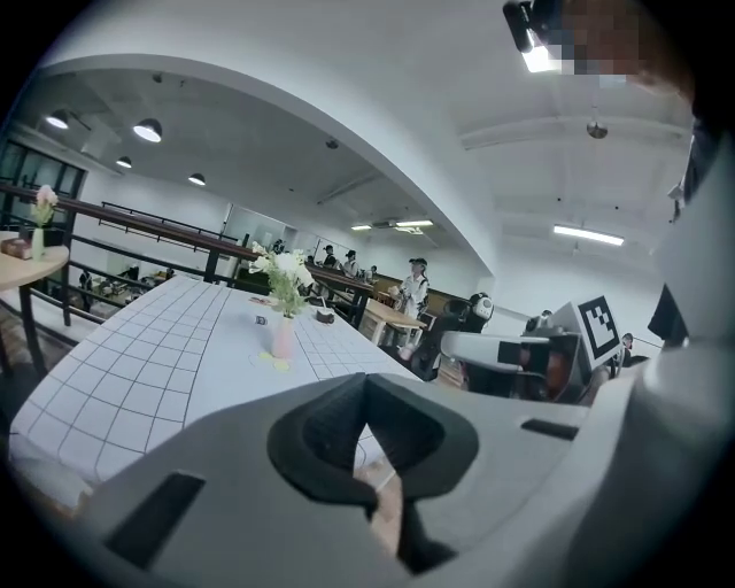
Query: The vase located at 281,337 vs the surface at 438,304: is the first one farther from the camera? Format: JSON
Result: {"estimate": false}
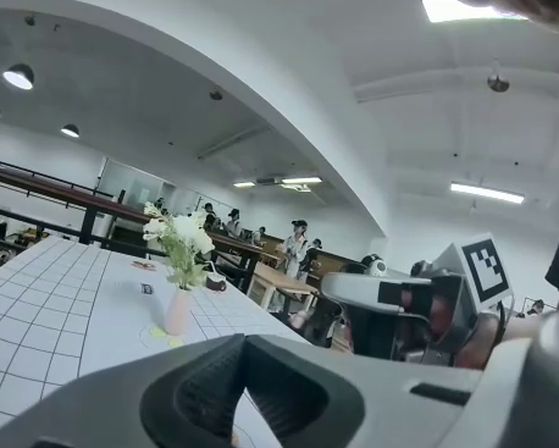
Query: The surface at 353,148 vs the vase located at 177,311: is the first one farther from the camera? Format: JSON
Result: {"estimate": true}
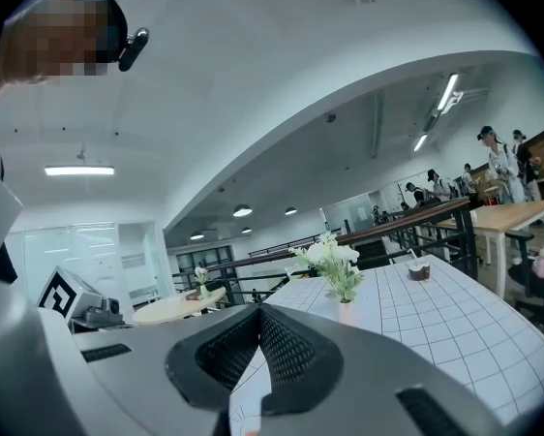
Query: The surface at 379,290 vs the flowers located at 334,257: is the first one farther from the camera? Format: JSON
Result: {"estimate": true}
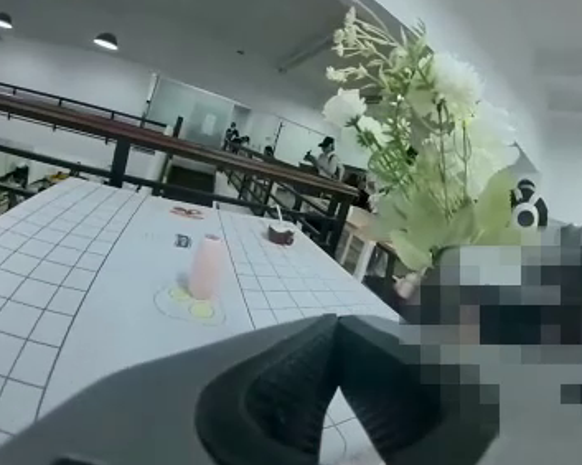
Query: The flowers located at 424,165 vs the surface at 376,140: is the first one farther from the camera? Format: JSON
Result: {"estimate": false}
